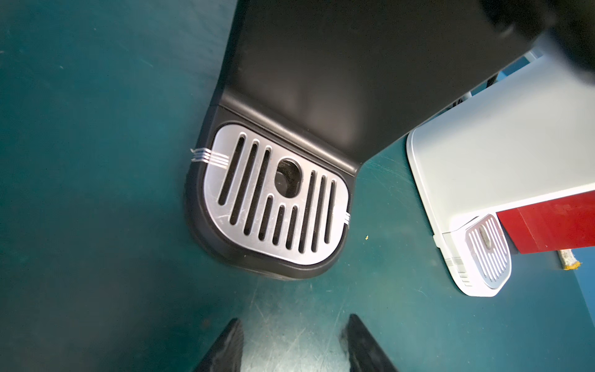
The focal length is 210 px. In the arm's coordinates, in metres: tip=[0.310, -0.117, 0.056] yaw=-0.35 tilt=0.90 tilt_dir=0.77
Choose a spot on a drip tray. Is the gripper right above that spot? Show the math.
Drip tray: at (275, 200)
Spot straight below the gripper: (262, 296)
Gap right in the image: about 0.000 m
Gap up in the image: about 0.054 m
Image right, in the arm's axes = (cos(yaw), sin(yaw)) = (cos(-0.35), sin(-0.35)) = (0.939, -0.343)
Image up, in the arm's axes = (-sin(yaw), cos(yaw)) = (0.343, 0.939)
Move = gap right * image right + gap up * image up = 0.000 * (0.939, -0.343) + 0.054 * (0.343, 0.939) = (0.019, 0.051) m
Goal = tip + move = (0.310, -0.117) + (0.019, 0.051) = (0.329, -0.066) m
Distance to move = sqrt(0.019^2 + 0.051^2) = 0.054 m
Lined up (within 0.02 m)? 0.054 >= 0.02, so no
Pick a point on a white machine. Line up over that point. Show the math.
White machine: at (505, 152)
Spot straight below the gripper: (262, 296)
Gap right in the image: about 0.174 m
Gap up in the image: about 0.098 m
Image right, in the arm's axes = (cos(yaw), sin(yaw)) = (cos(-0.35), sin(-0.35)) = (0.939, -0.343)
Image up, in the arm's axes = (-sin(yaw), cos(yaw)) = (0.343, 0.939)
Move = gap right * image right + gap up * image up = 0.174 * (0.939, -0.343) + 0.098 * (0.343, 0.939) = (0.197, 0.032) m
Goal = tip + move = (0.310, -0.117) + (0.197, 0.032) = (0.507, -0.085) m
Distance to move = sqrt(0.197^2 + 0.032^2) = 0.200 m
Already lined up (within 0.02 m)? 0.200 >= 0.02, so no
